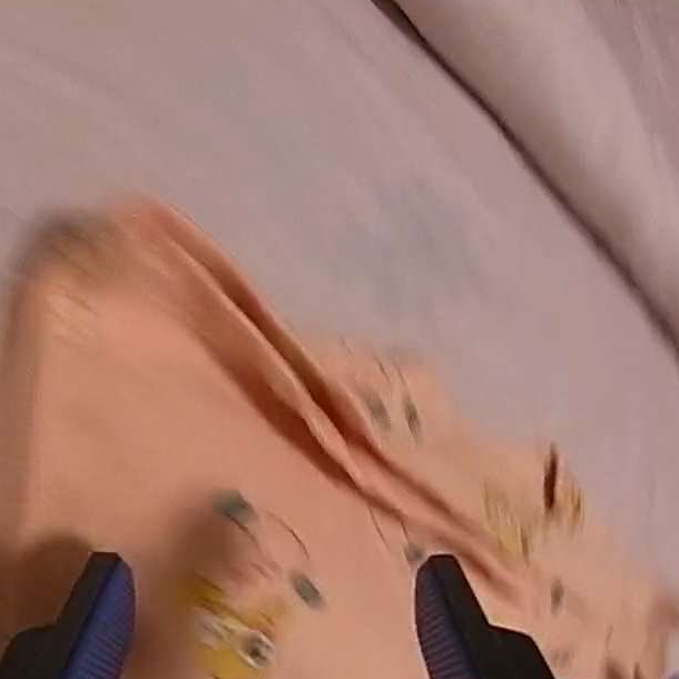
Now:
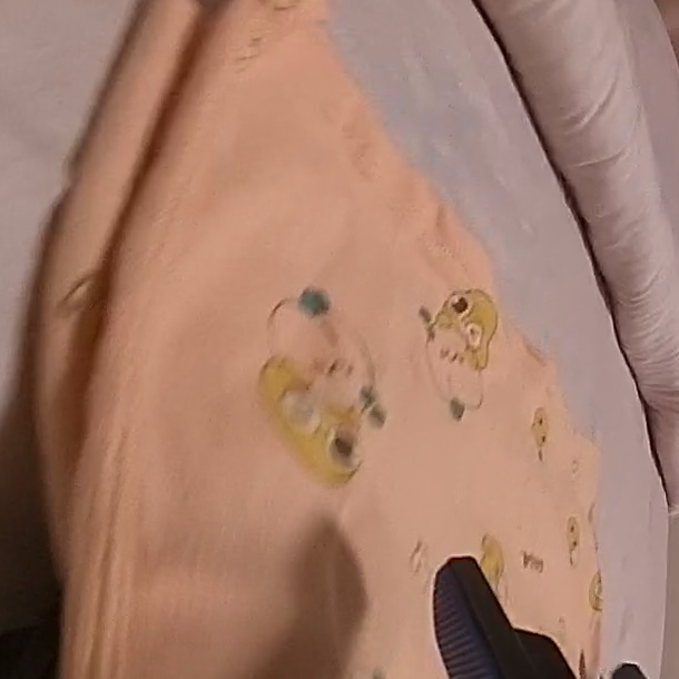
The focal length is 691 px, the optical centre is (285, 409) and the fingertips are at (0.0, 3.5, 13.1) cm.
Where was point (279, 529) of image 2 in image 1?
out of view
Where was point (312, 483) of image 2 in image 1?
out of view
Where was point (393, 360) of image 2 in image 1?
[328, 533]
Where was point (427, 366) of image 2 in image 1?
[374, 524]
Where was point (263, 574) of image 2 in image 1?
out of view
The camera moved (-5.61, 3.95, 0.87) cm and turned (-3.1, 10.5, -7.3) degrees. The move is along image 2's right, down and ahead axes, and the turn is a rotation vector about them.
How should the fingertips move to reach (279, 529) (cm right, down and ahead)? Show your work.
In image 1: out of view, so can't triangulate
Depth ≈ 13.7 cm
Right of the camera = (x - centre x) * depth / focal length = (279 - 285) * 13.7 / 691 = -0.1 cm
Down from the camera = (y - centre y) * depth / focal length = (529 - 409) * 13.7 / 691 = 2.4 cm
Offset = (right, down, depth) - fingertips = (-0.1, 2.4, 13.7) - (0.0, 3.5, 13.1) = (-0.1, -1.1, 0.6) cm
Between the fingers? maybe
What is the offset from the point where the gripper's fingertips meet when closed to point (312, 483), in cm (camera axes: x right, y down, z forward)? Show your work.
In image 1: out of view, so can't triangulate
Depth ≈ 14.8 cm
Right of the camera = (x - centre x) * depth / focal length = (312 - 285) * 14.8 / 691 = 0.6 cm
Down from the camera = (y - centre y) * depth / focal length = (483 - 409) * 14.8 / 691 = 1.6 cm
Offset = (right, down, depth) - fingertips = (0.6, 1.6, 14.8) - (0.0, 3.5, 13.1) = (0.6, -1.9, 1.7) cm
Between the fingers? no
